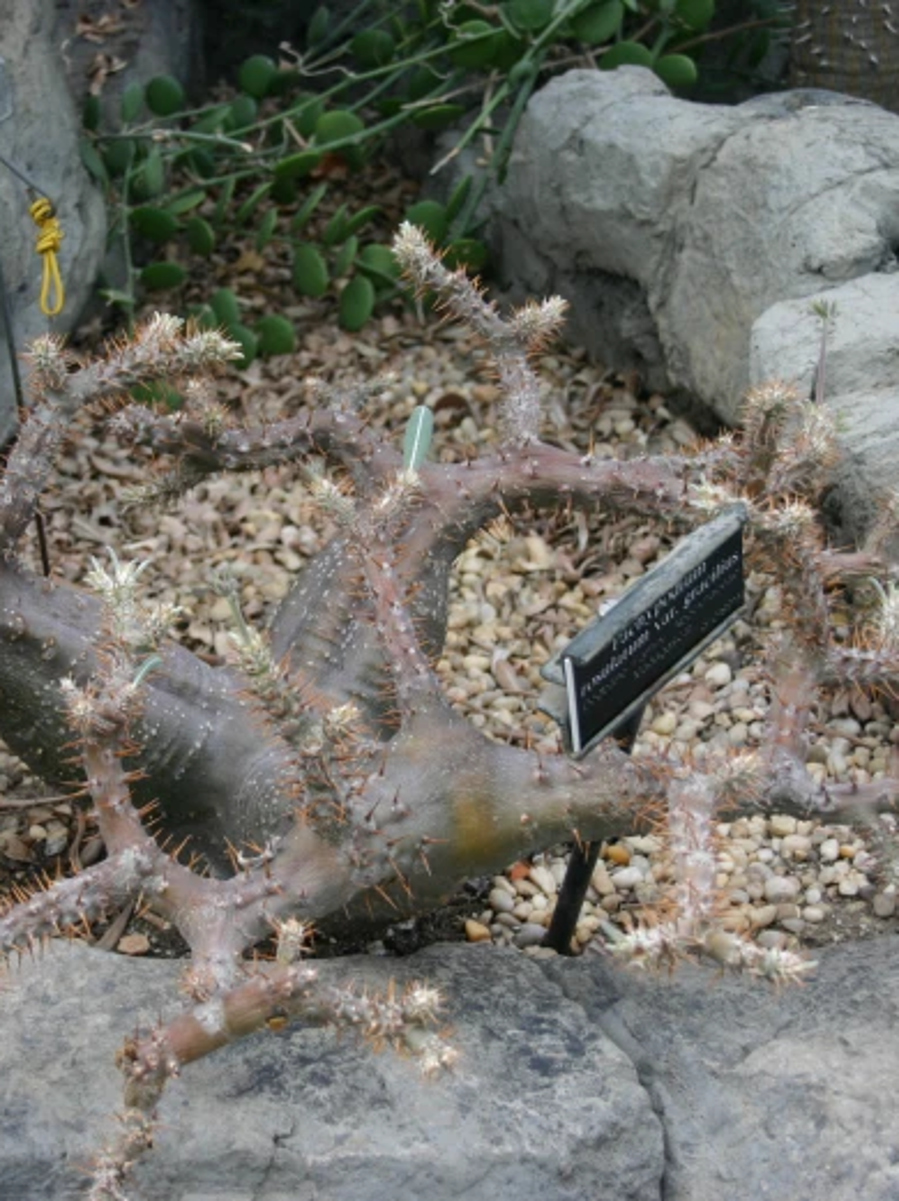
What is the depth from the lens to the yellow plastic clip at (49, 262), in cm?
283.0
